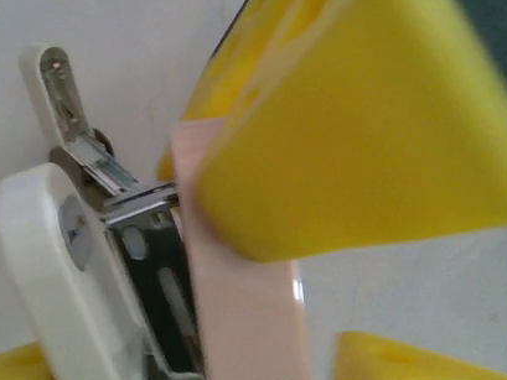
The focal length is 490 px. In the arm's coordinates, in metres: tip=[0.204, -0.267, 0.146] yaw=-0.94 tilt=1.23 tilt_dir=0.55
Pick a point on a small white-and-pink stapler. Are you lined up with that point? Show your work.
Small white-and-pink stapler: pixel (73, 287)
Going straight down, the gripper lands at: (212, 357)
Gap right in the image ≈ -0.026 m
Gap up in the image ≈ -0.006 m (as if seen from straight overhead; perspective puts the point's pixel above the landing spot)
Image right, in the arm's axes = (cos(yaw), sin(yaw)) = (cos(-0.94), sin(-0.94)) = (0.590, -0.808)
Image up, in the arm's axes = (-sin(yaw), cos(yaw)) = (0.808, 0.590)
Move = gap right · image right + gap up · image up = -0.026 · (0.590, -0.808) + (-0.006) · (0.808, 0.590) = (-0.020, 0.017) m
Goal = tip + move = (0.204, -0.267) + (-0.020, 0.017) = (0.184, -0.250) m
Length of the move = √((-0.020)² + 0.017²) = 0.026 m
Lined up (within 0.02 m)? 0.026 ≥ 0.02, so no
